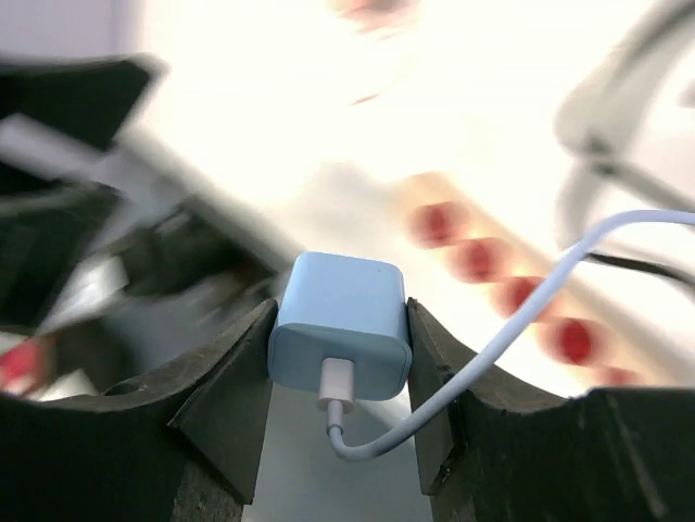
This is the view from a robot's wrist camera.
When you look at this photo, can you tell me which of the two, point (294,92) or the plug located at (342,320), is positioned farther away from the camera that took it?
That would be point (294,92).
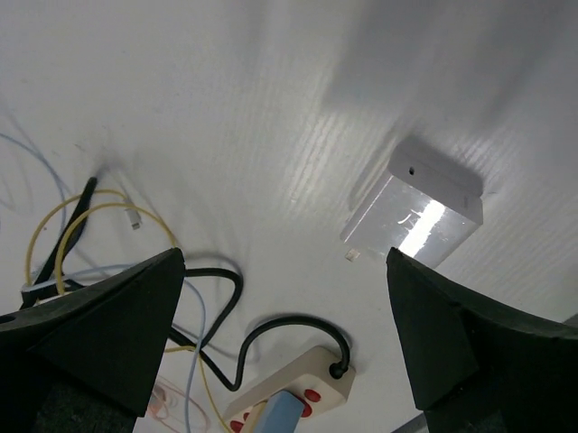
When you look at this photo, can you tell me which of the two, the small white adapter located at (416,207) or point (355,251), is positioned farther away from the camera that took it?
That would be point (355,251).
